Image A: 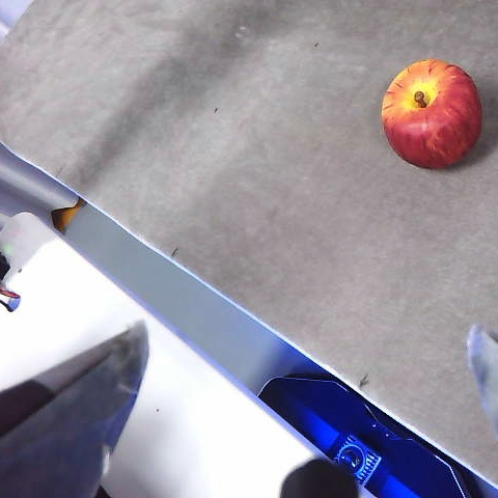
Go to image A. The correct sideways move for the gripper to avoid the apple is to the left.
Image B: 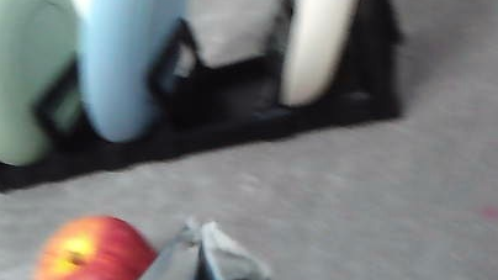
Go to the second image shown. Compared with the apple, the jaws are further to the right in the image.
